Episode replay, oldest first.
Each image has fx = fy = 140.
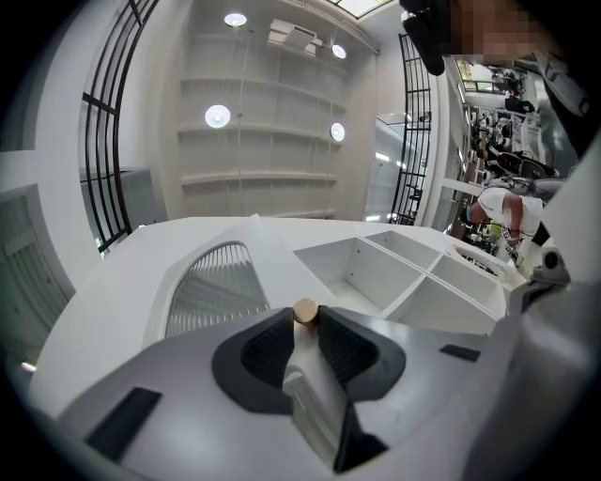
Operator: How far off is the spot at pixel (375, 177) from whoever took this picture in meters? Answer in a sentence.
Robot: The spot at pixel (375, 177) sits about 4.82 m away.
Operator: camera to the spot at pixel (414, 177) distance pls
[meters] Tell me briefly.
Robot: Estimated at 3.77 m.
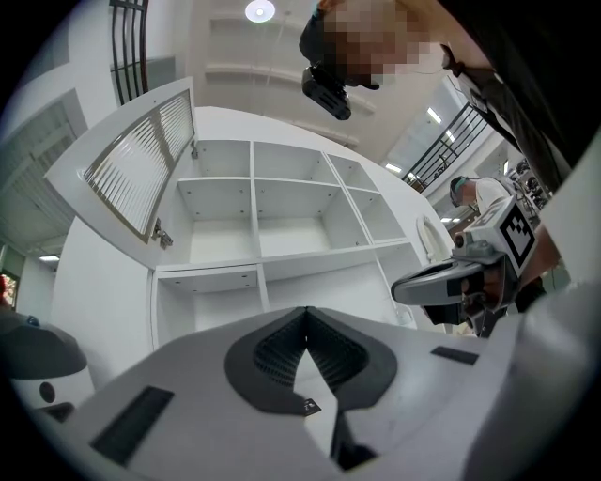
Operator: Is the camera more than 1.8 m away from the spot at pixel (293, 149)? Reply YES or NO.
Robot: NO
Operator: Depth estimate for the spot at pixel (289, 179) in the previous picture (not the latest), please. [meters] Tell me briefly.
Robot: 4.48 m.
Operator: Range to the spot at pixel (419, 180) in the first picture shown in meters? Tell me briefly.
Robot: Roughly 3.63 m from the viewpoint.
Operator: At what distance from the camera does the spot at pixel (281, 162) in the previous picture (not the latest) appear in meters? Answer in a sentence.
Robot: The spot at pixel (281, 162) in the previous picture (not the latest) sits about 4.15 m away.
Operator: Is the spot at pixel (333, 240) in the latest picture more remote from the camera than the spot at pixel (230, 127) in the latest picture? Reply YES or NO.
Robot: NO
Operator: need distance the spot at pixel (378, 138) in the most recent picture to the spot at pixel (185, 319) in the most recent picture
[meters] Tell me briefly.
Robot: Estimated: 6.12 m.
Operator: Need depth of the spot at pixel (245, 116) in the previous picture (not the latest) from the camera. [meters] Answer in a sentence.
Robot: It's roughly 2.92 m from the lens.
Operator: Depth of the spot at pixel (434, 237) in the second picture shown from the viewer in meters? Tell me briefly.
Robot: Depth: 1.30 m.
